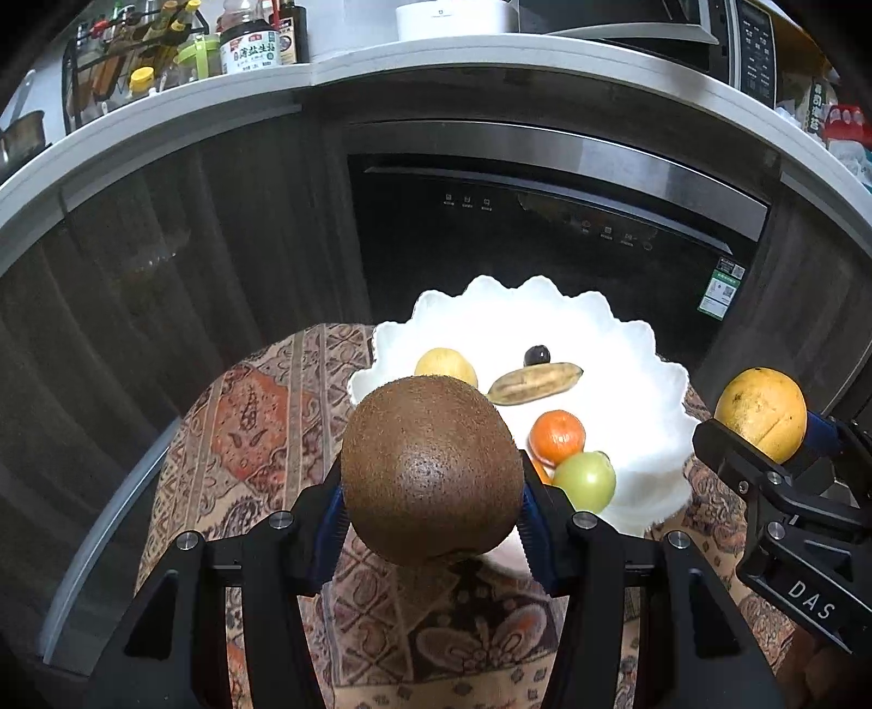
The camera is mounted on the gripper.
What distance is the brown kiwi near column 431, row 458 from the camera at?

8 cm

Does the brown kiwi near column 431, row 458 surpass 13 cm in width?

no

